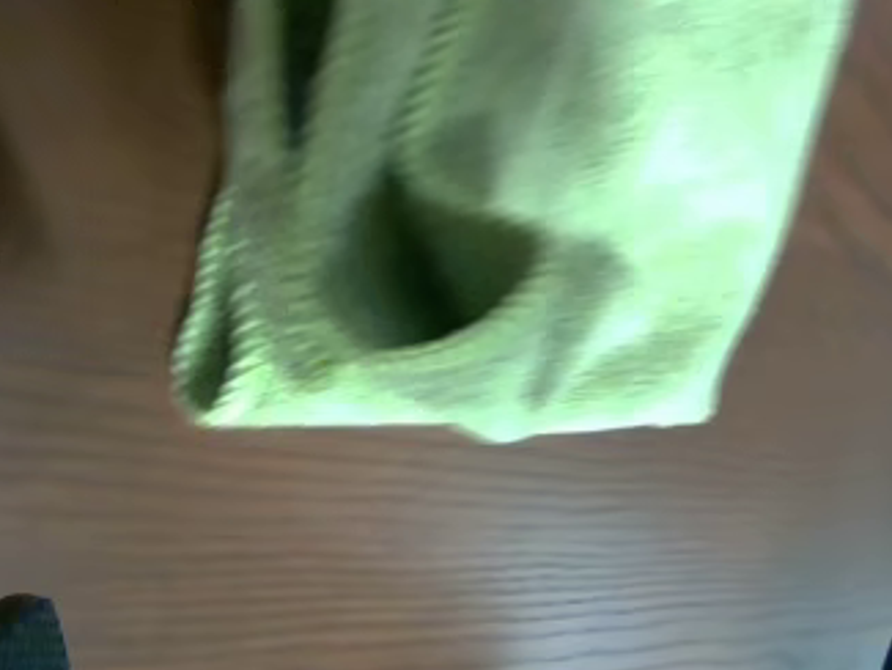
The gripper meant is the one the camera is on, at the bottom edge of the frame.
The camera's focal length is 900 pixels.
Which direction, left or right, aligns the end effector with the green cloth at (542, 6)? right
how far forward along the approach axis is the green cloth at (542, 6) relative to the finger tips 73 millimetres
